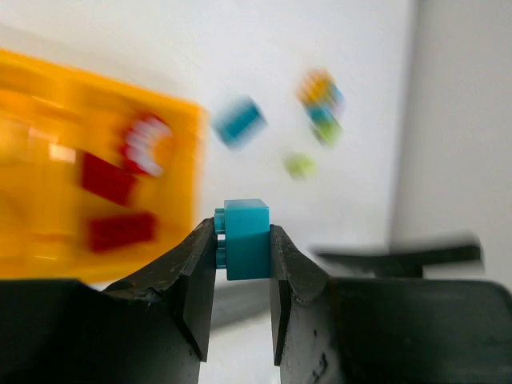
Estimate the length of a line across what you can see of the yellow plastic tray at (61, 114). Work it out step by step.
Physical span ≈ 17.2 cm
Opposite edges: (92, 281), (102, 78)
Span in the image = √((102 - 92)² + (281 - 78)²) = 203 px
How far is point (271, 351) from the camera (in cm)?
51.8
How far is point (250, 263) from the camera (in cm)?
14.0
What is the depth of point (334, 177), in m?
0.60
